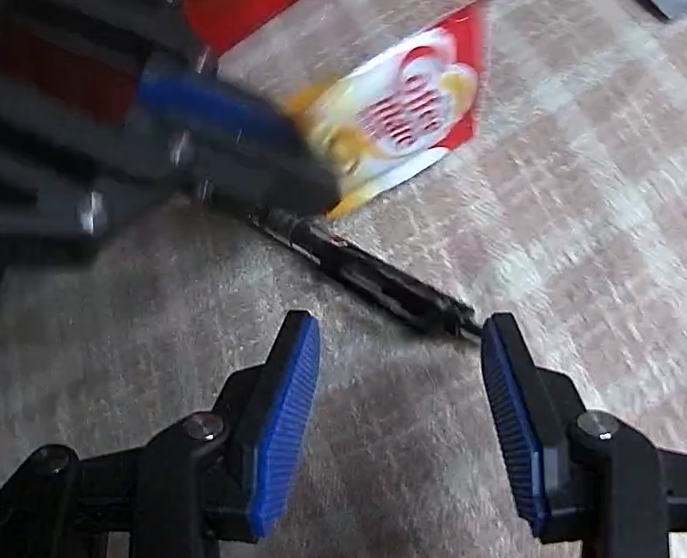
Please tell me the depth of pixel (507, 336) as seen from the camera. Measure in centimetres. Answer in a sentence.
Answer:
I'd estimate 10.7 cm.
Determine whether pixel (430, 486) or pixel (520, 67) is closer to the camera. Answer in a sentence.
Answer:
It's pixel (430, 486).
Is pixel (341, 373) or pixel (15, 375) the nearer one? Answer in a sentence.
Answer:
Pixel (341, 373) sits closer.
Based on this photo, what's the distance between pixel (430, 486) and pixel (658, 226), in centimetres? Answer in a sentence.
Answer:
My estimate is 10.0 cm.
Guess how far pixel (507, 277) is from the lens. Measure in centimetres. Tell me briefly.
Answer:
Roughly 15.0 cm.
